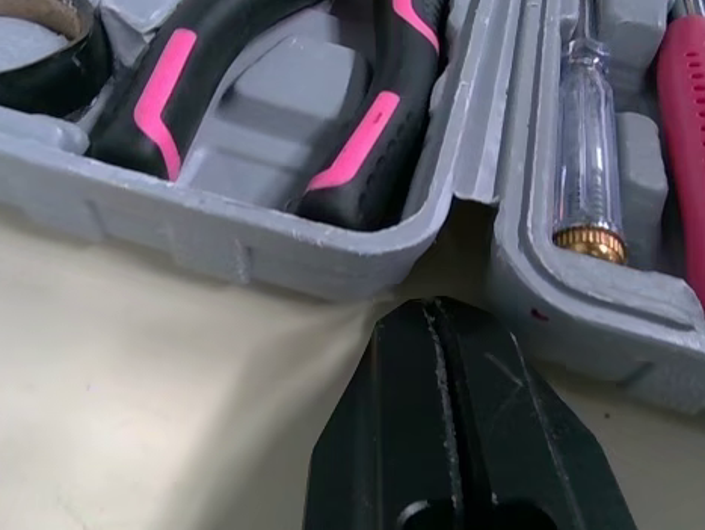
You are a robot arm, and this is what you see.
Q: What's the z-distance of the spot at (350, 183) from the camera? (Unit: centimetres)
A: About 8.7 cm from the camera.
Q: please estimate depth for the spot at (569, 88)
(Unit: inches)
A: Its depth is about 4.8 in.
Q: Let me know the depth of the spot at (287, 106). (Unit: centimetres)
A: 11.3 cm, roughly.
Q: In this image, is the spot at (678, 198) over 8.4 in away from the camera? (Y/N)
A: N
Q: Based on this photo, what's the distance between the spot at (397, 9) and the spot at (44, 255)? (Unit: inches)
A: It's about 3.3 in.
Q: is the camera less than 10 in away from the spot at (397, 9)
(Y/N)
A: Y
